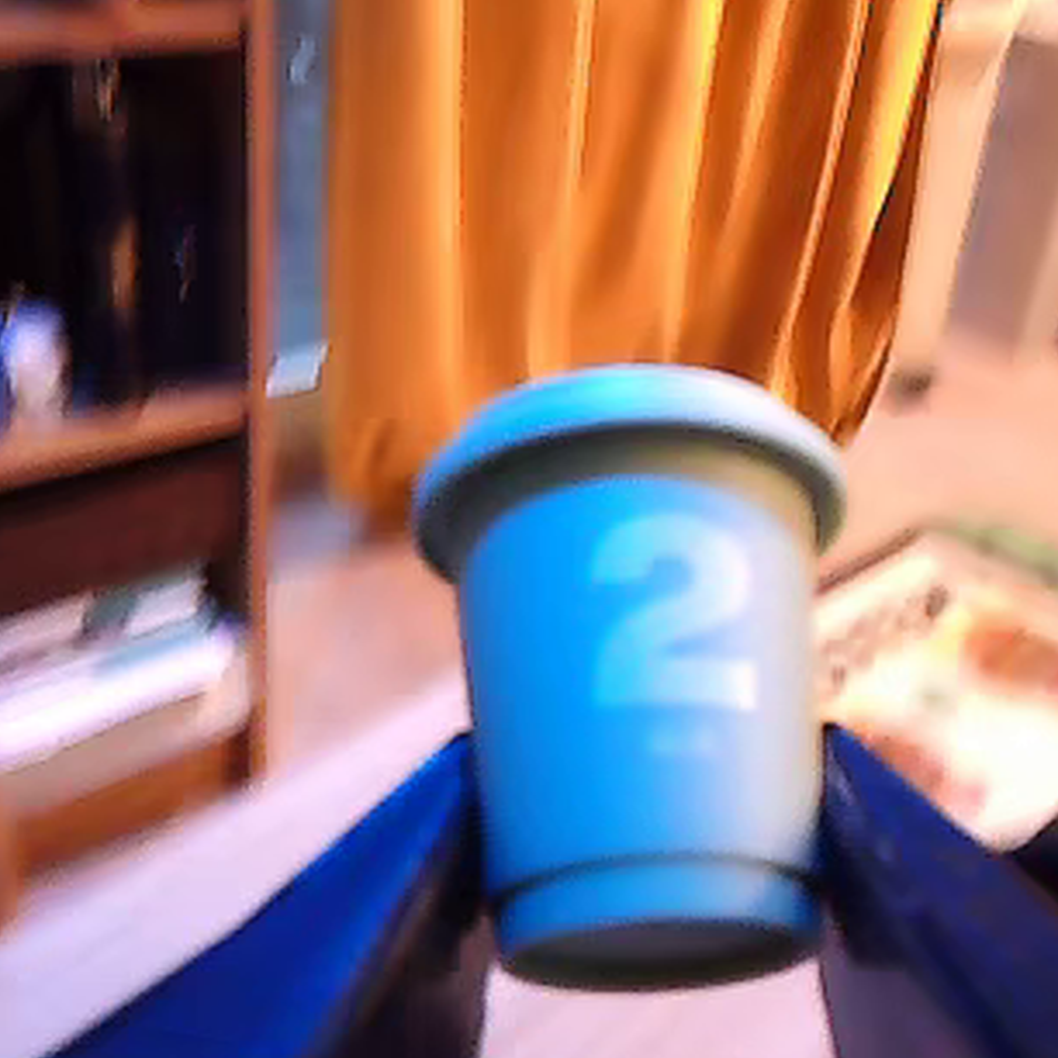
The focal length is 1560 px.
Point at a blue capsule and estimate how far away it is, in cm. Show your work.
Pixel: (630, 669)
Edge pixels: (627, 364), (627, 990)
Size in the image = 990 - 364 = 626 px
Real size ~ 4.7 cm
Depth = focal length * real size / size in the image = 1560 * 4.7 / 626 = 11.7 cm
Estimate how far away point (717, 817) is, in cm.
10.8
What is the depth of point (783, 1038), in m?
0.315
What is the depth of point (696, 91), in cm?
169.9
